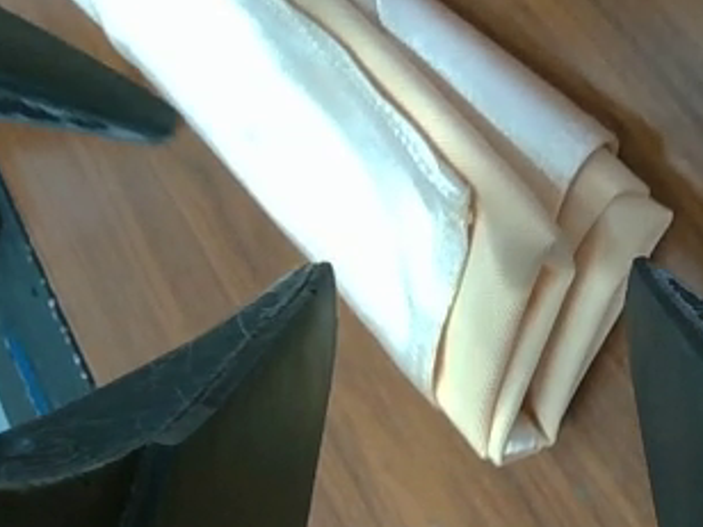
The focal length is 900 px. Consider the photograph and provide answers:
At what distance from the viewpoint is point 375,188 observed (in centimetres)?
20.5

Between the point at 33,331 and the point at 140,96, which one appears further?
the point at 33,331

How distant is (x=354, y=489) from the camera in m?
0.283

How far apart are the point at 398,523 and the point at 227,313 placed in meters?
0.094

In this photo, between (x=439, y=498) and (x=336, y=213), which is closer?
(x=336, y=213)

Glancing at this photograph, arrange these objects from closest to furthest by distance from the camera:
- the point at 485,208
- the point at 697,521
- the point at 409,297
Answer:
the point at 697,521
the point at 485,208
the point at 409,297

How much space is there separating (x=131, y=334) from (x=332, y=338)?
0.816 ft

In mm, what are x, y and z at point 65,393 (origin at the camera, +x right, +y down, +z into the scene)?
(-133, 60, 454)

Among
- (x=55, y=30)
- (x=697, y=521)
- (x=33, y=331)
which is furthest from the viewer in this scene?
(x=33, y=331)

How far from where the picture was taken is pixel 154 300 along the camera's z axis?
36.2 centimetres

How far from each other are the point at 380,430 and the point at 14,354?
0.933ft

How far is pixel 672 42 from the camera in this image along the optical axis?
0.524 feet

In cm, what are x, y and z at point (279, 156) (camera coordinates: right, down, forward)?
(-1.8, -2.8, 23.5)

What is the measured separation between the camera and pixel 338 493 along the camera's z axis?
0.291 metres

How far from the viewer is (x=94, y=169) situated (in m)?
0.376

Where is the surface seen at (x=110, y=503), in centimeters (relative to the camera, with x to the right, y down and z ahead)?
(-1.7, 1.7, 6.9)

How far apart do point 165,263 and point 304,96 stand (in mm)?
144

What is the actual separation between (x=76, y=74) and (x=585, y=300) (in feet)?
0.355

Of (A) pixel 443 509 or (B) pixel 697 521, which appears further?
(A) pixel 443 509

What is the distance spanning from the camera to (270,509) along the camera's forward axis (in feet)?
0.371

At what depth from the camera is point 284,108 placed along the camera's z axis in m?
0.227

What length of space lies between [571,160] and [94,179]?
25.6 centimetres

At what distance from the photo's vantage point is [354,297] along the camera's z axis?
228 millimetres
